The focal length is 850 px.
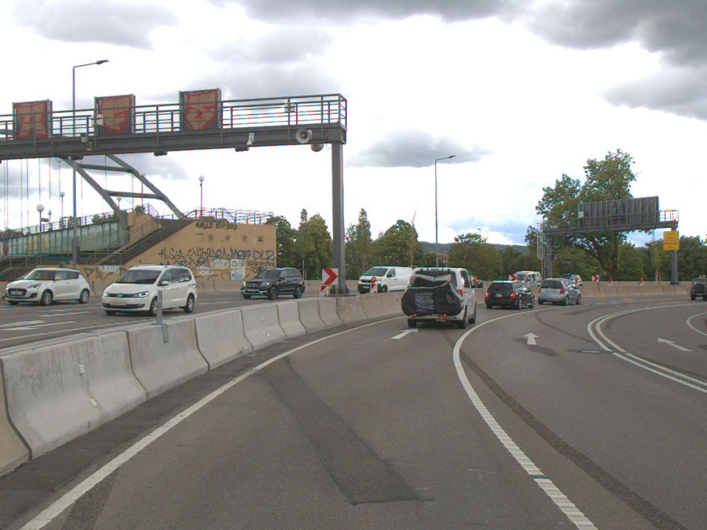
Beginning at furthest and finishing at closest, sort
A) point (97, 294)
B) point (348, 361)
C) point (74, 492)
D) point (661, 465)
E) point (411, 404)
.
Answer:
point (97, 294)
point (348, 361)
point (411, 404)
point (661, 465)
point (74, 492)

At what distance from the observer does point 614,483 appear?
22.0 feet

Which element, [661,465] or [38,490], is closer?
[38,490]

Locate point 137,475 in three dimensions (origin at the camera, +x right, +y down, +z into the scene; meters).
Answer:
(-1.69, 1.57, 6.69)

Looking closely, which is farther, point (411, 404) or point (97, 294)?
point (97, 294)

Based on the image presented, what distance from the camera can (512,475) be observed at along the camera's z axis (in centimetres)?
686

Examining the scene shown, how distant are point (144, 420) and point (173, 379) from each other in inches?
102

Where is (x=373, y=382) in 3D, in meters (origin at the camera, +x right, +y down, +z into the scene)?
(0.30, 1.69, 12.84)

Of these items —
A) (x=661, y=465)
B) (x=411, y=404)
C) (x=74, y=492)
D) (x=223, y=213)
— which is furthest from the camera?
(x=223, y=213)

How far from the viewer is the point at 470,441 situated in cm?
828

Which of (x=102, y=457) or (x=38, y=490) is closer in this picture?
(x=38, y=490)

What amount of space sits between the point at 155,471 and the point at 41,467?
957mm

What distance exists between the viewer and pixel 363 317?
29.5 metres

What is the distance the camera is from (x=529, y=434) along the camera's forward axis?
869 centimetres

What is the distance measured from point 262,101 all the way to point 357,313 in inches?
314

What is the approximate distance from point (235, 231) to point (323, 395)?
48.8 metres

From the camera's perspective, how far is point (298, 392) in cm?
1157

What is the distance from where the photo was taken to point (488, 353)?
18.4 meters

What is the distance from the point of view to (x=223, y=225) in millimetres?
58680

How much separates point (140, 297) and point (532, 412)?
21.7 m

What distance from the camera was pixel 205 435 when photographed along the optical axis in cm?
841

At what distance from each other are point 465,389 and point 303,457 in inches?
204

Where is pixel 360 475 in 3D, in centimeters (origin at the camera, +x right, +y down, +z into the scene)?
(6, 163, 693)
